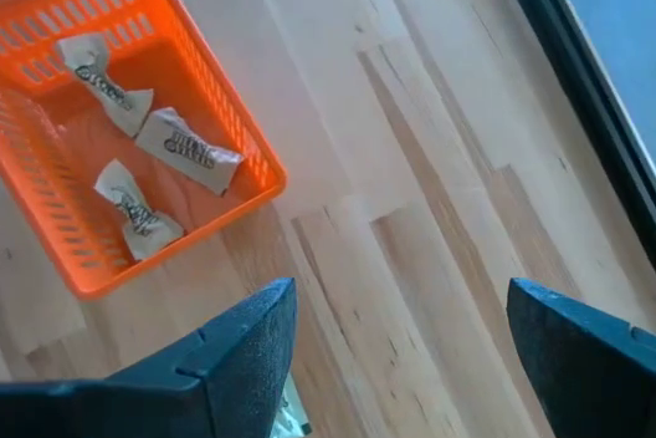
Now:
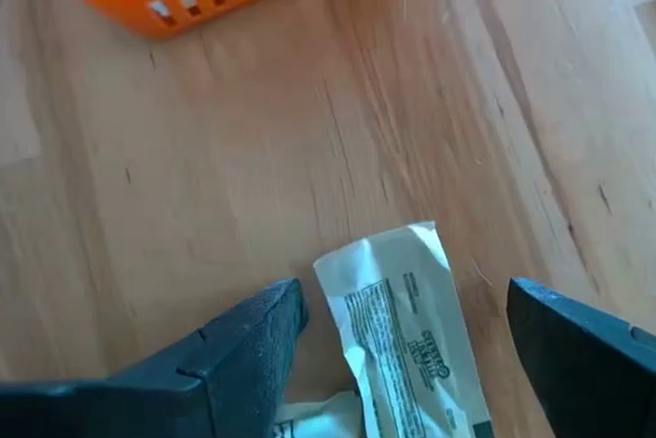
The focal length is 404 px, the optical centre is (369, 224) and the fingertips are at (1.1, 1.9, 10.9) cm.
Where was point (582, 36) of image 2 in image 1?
[344, 240]
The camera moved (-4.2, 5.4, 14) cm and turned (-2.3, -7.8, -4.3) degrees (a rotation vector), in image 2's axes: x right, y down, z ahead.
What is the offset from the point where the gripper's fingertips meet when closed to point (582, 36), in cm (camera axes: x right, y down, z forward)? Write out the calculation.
In image 1: (344, 240)
Lens distortion: small
Without the rotation = (344, 240) rotated by (2.3, 7.8, 4.3) degrees = (399, 224)
Shift in y = 224 - 36 = 188 px
Pixels from centre = 224 - 224 = 0 px
Depth = (focal length * move down - pixels from centre * move ahead) / shift = (404 * 5.4 - 0 * 14) / 188 = (2181.6 - 0) / 188 = 2181.6 / 188 = 11.6 cm
Right of the camera = (x - centre x) * depth / focal length = (582 - 369) * 11.6 / 404 = 6.1 cm
Down from the camera = (y - centre y) * depth / focal length = (36 - 224) * 11.6 / 404 = -5.4 cm
Offset = (right, down, depth) - fingertips = (6.1, -5.4, 11.6) - (1.1, 1.9, 10.9) = (5.0, -7.3, 0.7) cm
Would closing now pinch that exact spot? no
